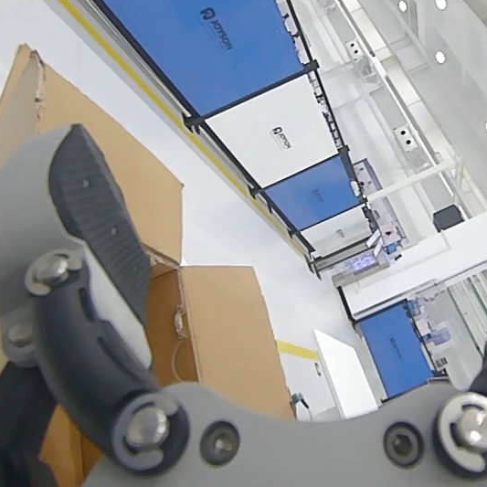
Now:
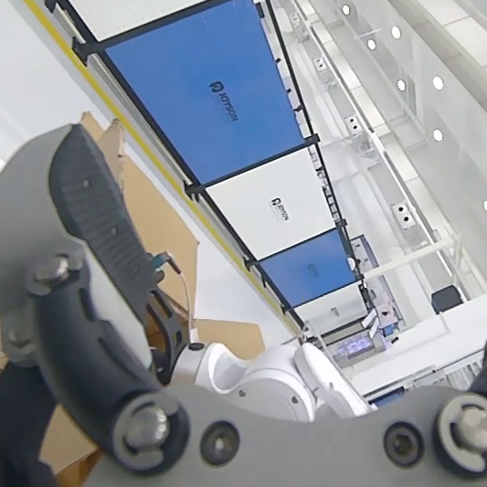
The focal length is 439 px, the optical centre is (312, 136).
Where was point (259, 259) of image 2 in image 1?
[263, 186]
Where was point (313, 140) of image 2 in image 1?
[312, 66]
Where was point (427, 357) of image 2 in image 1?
[429, 271]
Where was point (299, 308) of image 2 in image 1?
[305, 231]
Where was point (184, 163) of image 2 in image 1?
[181, 95]
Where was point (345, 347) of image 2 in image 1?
[351, 265]
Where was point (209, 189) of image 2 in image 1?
[209, 120]
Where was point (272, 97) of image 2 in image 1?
[268, 23]
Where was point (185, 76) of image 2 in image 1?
[174, 4]
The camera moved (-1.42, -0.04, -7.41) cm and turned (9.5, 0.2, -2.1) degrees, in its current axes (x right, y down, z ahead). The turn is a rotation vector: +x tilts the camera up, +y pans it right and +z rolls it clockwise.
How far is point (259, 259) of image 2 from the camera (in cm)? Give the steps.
Match in image 1: (263, 186)
Lens distortion: small
With the camera's turn undone = (263, 186) rotated by (-9.5, -0.2, 2.1) degrees = (257, 260)
Parallax in x = 257 − 259 = -2 px, too small to triangulate
Depth by eye ≈ 435.2 cm
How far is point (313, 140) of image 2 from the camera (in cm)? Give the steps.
Match in image 1: (312, 66)
Lens distortion: small
With the camera's turn undone = (312, 66) rotated by (-9.5, -0.2, 2.1) degrees = (312, 139)
Parallax in x = 312 − 313 = -1 px, too small to triangulate
Depth by eye ≈ 350.4 cm
